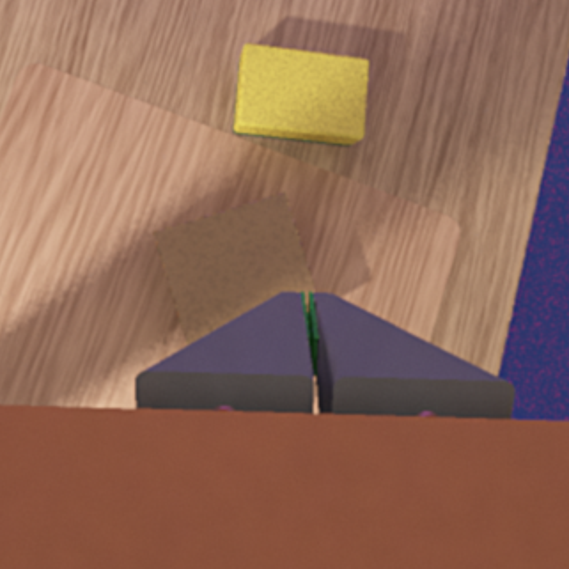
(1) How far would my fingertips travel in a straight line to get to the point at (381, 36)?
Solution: 38.6 cm
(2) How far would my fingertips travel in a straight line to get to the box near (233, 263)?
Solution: 26.7 cm
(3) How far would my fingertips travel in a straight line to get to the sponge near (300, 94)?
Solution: 30.9 cm
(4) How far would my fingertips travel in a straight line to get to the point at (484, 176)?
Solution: 38.5 cm
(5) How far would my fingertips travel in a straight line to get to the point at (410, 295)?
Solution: 34.2 cm
